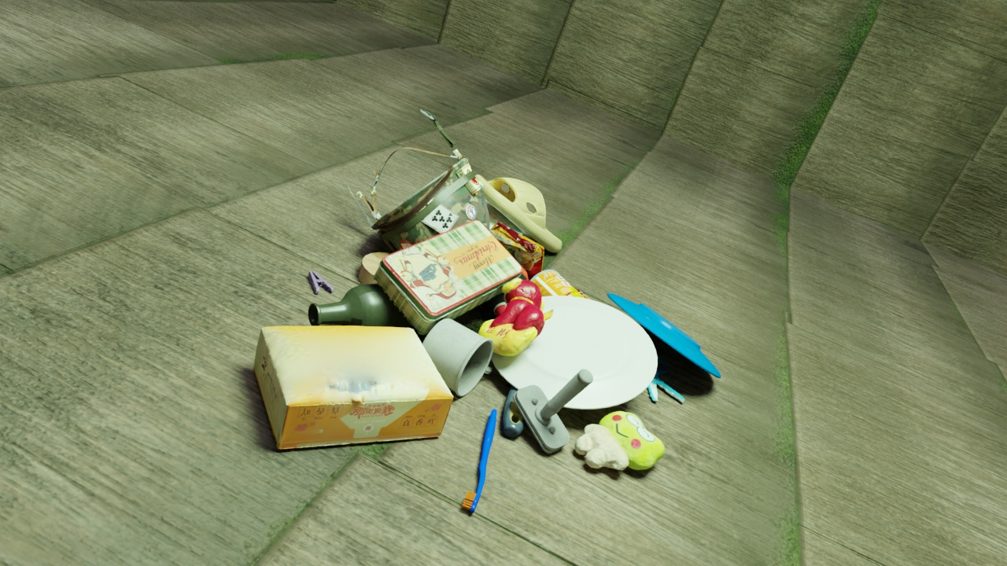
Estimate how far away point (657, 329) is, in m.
1.167
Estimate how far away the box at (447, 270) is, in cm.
101.9
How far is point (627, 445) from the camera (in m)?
0.902
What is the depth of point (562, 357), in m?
1.020
